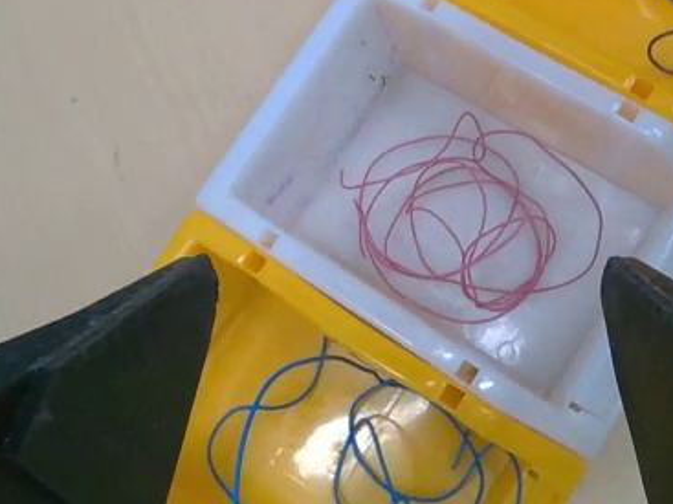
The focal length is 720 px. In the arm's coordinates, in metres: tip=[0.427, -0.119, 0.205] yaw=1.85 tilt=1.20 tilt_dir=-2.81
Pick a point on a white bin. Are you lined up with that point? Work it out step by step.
White bin: pixel (323, 63)
Going straight down, the gripper lands at: (484, 347)
Gap right in the image ≈ -0.054 m
Gap up in the image ≈ 0.106 m
Image right, in the arm's axes = (cos(yaw), sin(yaw)) = (cos(1.85), sin(1.85)) = (-0.276, 0.961)
Image up, in the arm's axes = (-sin(yaw), cos(yaw)) = (-0.961, -0.276)
Move = gap right × image right + gap up × image up = -0.054 × (-0.276, 0.961) + 0.106 × (-0.961, -0.276) = (-0.087, -0.081) m
Goal = tip + move = (0.427, -0.119) + (-0.087, -0.081) = (0.340, -0.200) m
Length of the move = √((-0.087)² + (-0.081)²) = 0.119 m
Lined up (within 0.02 m)? 0.119 ≥ 0.02, so no
